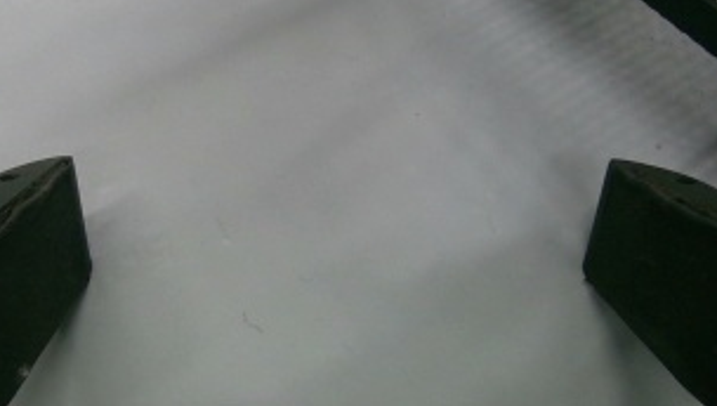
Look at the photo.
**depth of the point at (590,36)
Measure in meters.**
Roughly 0.156 meters.

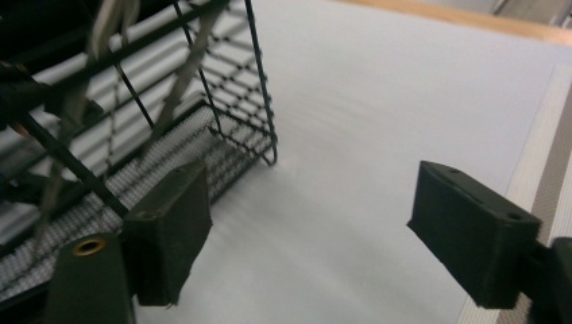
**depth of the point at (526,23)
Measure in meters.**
Roughly 0.363 meters.

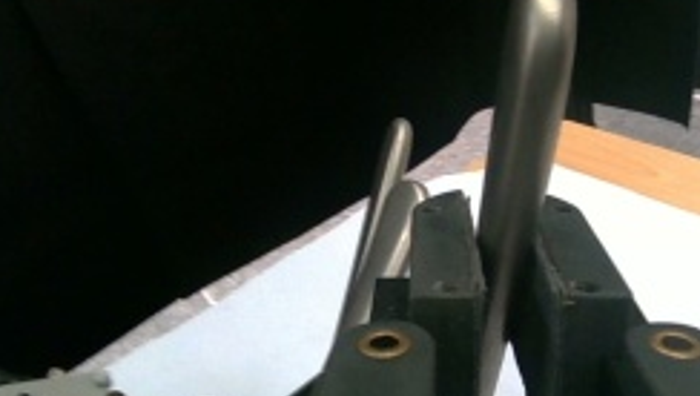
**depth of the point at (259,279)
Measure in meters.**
Roughly 0.482 meters.

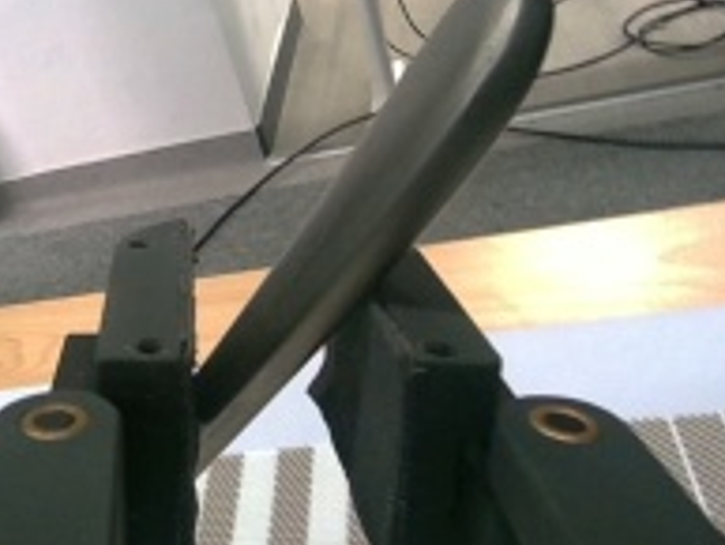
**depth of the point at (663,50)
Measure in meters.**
Roughly 1.768 meters.

